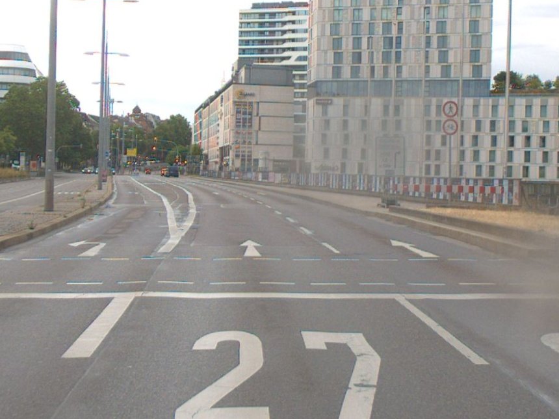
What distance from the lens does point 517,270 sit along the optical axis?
654 inches

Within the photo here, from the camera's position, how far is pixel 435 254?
19.6m

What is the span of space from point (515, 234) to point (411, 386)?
1477 cm

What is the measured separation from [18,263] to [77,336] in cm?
811

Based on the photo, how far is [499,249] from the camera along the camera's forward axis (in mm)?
21181

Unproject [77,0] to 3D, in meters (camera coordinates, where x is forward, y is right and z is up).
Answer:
(70.41, -13.62, 13.47)

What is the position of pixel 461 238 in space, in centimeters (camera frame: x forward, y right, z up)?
(2427, 419, -63)

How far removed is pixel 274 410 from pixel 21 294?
7.10 metres

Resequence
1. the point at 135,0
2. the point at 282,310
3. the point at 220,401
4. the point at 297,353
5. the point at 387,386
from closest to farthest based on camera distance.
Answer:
1. the point at 220,401
2. the point at 387,386
3. the point at 297,353
4. the point at 282,310
5. the point at 135,0

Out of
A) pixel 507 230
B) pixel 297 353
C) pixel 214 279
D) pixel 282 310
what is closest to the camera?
pixel 297 353

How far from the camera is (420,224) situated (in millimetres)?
29748

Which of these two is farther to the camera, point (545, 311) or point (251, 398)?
point (545, 311)

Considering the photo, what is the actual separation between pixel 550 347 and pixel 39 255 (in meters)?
12.0

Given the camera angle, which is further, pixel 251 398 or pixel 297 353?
pixel 297 353

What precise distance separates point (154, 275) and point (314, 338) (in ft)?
19.4

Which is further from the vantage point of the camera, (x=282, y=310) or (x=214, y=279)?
(x=214, y=279)

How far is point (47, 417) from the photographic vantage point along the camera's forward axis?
6.71 meters

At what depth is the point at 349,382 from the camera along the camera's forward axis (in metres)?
7.66

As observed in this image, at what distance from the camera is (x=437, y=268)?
16480mm

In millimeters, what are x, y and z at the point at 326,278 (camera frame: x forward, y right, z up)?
(15247, 678, -948)

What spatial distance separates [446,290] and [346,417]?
746cm

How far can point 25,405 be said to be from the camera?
271 inches

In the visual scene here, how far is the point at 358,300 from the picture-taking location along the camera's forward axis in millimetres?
12609
